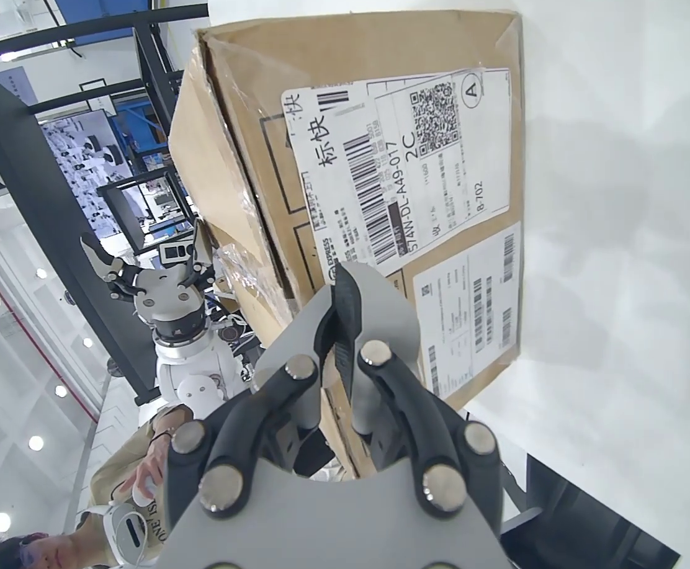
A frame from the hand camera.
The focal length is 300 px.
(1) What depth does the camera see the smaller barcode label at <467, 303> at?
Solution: around 18.6 centimeters
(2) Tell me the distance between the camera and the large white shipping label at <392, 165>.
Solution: around 12.8 centimeters
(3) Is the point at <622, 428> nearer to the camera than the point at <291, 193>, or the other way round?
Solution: the point at <291, 193>
